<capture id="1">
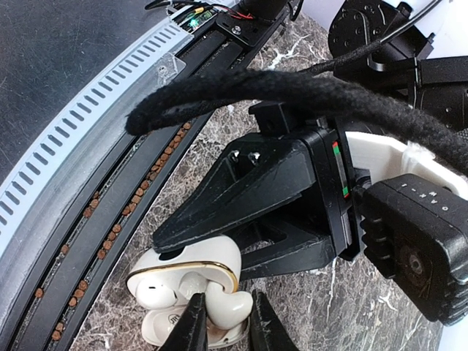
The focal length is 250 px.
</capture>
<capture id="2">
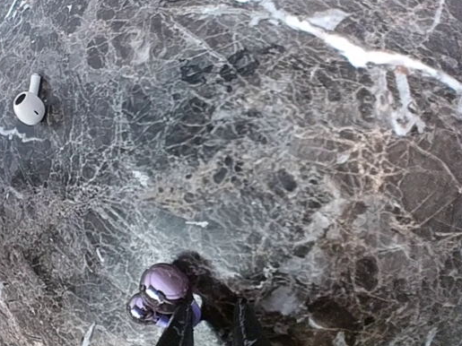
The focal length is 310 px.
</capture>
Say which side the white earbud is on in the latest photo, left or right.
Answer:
left
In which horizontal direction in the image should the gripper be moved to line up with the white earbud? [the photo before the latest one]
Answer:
left
